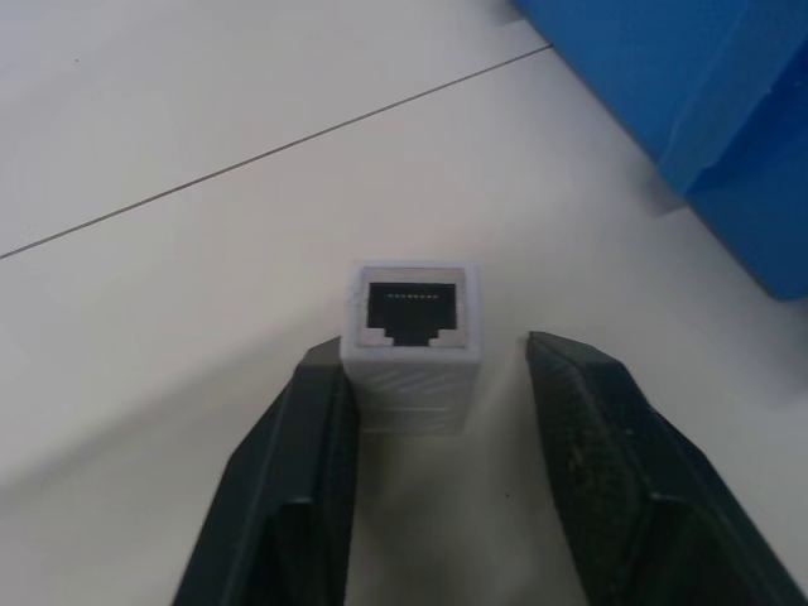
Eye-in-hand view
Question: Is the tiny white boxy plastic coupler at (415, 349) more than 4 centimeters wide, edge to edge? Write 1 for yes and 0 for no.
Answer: 0

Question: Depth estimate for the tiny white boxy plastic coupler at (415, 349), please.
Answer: 75 millimeters

